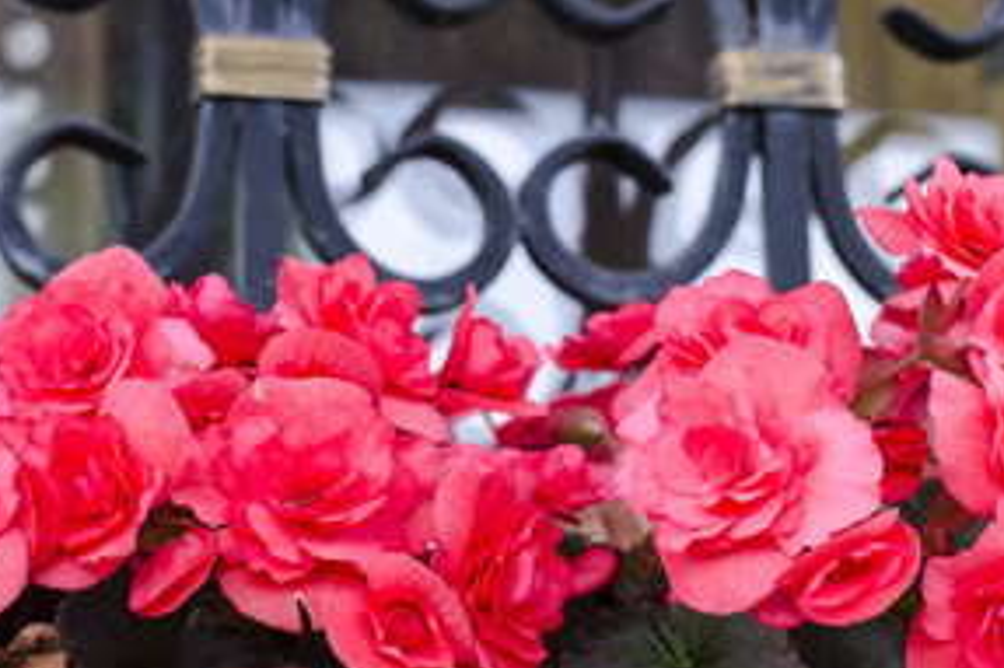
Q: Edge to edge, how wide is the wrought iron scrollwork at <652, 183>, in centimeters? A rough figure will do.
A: 8 cm.
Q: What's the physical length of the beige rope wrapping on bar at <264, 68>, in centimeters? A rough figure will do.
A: 4 cm.
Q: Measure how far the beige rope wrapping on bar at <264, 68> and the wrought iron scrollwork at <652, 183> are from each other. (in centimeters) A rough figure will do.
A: 14 cm.
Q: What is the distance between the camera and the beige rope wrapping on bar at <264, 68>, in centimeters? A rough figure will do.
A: 85 cm.
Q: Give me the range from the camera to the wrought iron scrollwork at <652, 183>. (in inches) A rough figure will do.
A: 35 in.
